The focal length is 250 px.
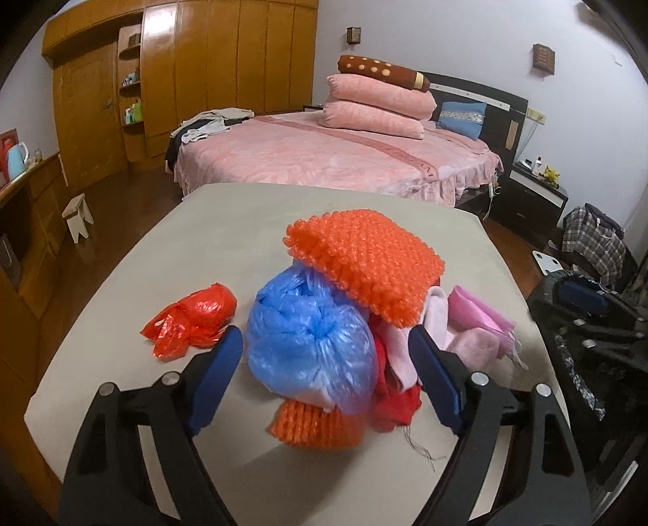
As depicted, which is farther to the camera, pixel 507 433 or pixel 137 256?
pixel 137 256

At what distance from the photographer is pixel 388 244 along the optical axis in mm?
180

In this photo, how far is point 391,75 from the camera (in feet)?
3.410

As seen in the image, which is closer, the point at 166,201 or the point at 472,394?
the point at 472,394

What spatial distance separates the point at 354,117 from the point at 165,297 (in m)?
1.325

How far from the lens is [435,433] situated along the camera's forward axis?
0.147 m

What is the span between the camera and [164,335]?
0.162 m

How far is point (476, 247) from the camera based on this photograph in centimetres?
34.9

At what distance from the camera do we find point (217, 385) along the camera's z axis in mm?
78

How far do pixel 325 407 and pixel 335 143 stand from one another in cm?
101.8

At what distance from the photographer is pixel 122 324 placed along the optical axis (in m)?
0.198

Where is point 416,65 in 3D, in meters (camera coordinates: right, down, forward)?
(0.894, -1.977, 1.738)

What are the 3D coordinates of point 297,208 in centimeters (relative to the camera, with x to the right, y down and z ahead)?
(-4.6, -9.3, 39.9)

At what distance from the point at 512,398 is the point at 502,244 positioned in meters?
1.663

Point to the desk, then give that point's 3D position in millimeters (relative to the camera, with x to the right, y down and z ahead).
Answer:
(227, 227), at (-146, -57, 347)

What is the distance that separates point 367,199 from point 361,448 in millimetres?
393

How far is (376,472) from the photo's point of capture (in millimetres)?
125

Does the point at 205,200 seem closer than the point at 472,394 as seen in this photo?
No
